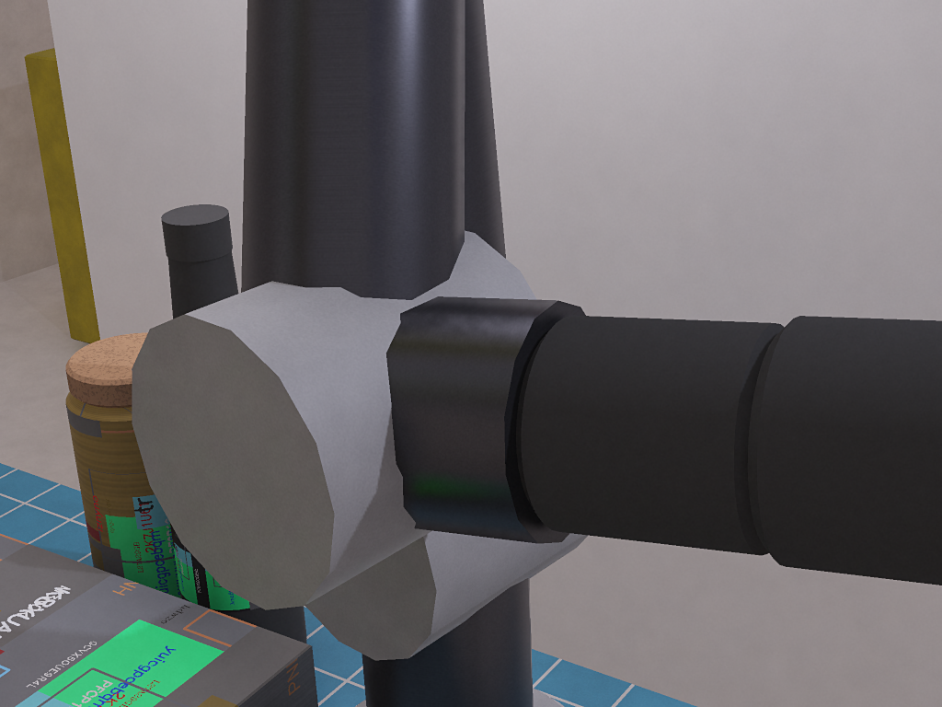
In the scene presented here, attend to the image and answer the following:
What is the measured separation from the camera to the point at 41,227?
3482 millimetres

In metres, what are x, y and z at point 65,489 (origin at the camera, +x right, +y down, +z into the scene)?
(-0.253, 0.085, 0.906)

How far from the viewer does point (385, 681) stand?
56.2cm

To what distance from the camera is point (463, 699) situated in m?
0.555

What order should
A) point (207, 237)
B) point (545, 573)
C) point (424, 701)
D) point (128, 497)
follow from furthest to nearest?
point (545, 573) > point (128, 497) > point (207, 237) > point (424, 701)

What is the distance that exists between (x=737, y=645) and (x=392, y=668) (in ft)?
1.407

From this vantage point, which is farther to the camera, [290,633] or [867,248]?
[867,248]

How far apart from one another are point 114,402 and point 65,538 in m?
0.184

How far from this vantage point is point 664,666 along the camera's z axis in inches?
38.21

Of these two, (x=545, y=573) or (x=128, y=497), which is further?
(x=545, y=573)

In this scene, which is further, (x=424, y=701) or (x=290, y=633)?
(x=290, y=633)

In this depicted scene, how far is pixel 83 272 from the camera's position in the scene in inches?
117.53

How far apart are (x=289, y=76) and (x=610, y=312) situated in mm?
492

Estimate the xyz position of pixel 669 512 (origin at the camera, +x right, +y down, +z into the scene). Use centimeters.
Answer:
(5.0, 4.0, 36.7)

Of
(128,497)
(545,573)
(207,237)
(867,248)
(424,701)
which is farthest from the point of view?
(545,573)

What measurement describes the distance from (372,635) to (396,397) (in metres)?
0.167

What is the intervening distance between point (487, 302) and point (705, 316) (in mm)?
466

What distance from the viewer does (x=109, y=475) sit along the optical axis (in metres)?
0.716

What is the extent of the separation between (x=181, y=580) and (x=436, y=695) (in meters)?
0.202

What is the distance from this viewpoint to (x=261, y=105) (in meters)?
0.430

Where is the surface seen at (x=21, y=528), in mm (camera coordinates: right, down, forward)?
(-267, 104, 863)

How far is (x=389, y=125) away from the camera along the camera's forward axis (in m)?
0.420

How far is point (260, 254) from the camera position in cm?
42.3
